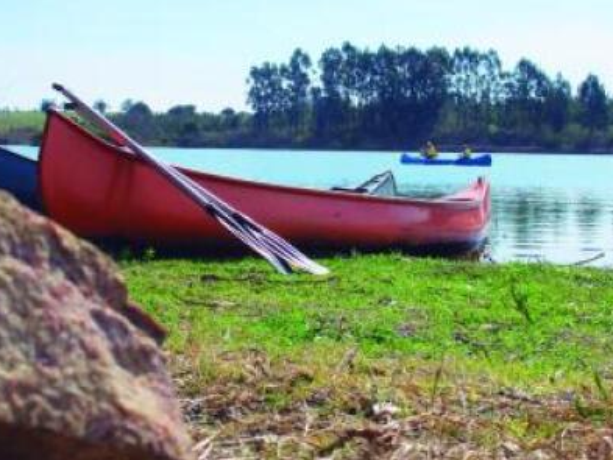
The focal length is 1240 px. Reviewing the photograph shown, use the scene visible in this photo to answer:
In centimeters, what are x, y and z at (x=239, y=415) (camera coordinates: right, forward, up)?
(-24, 438, -65)

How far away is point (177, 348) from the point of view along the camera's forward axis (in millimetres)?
5979

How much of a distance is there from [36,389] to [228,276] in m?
9.63

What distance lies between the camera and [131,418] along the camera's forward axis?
2.33 metres

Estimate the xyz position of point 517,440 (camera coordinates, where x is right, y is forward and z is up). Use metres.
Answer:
(0.68, 3.98, -0.68)

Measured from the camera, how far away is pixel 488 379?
5533 millimetres

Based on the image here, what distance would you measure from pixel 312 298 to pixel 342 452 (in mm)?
6300

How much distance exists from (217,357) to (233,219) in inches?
316

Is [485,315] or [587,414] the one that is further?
[485,315]

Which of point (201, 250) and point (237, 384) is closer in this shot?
point (237, 384)

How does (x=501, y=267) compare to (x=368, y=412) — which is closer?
(x=368, y=412)

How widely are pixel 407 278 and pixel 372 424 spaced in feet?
26.3

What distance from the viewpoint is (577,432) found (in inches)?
159

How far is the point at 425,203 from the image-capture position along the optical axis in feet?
55.6

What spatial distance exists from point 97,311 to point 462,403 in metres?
2.35

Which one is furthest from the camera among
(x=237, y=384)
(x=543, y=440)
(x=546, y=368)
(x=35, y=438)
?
(x=546, y=368)

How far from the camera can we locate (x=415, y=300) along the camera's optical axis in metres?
10.2

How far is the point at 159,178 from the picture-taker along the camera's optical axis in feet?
47.4

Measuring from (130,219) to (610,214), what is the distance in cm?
1960

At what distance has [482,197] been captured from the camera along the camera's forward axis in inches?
819

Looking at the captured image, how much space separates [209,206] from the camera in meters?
13.4

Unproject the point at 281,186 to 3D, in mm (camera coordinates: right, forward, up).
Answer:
(-306, 15278, 536)

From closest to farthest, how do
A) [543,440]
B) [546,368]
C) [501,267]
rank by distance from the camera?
[543,440] < [546,368] < [501,267]
